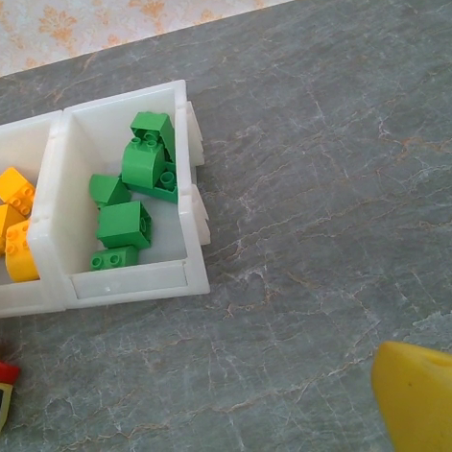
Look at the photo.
<question>Let's figure out how wide the green brick at <107, 190> is. Report lengths in cm. Number only.</question>
<answer>3.3</answer>
<question>I want to know how far the green lego at <125, 224> is from the camera. Report lengths in cm. Number only.</question>
<answer>32.0</answer>
<question>Say the depth of the green brick at <107, 190>. Report lengths in cm. Number only.</question>
<answer>34.8</answer>
